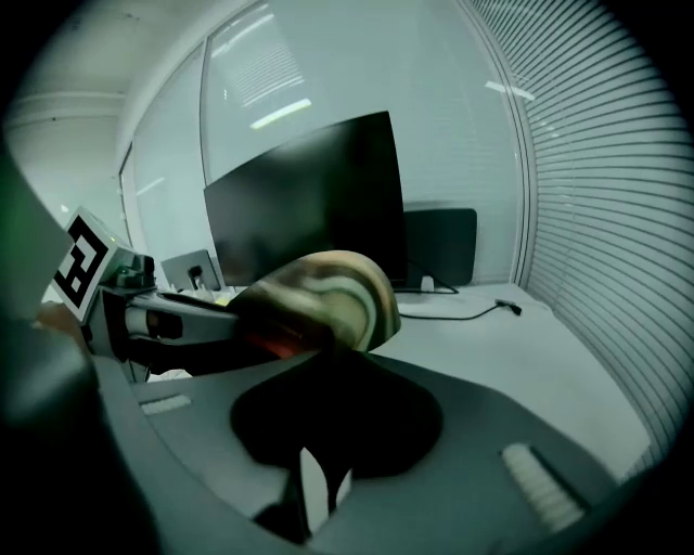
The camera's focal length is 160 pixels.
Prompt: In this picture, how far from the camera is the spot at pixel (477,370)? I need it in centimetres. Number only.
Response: 21.4

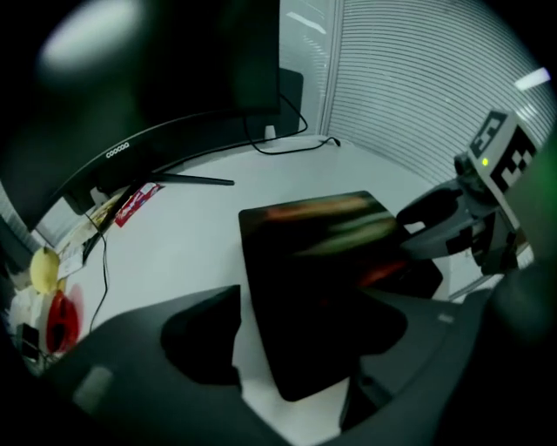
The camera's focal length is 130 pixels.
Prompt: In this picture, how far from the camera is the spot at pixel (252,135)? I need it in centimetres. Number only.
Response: 36.9

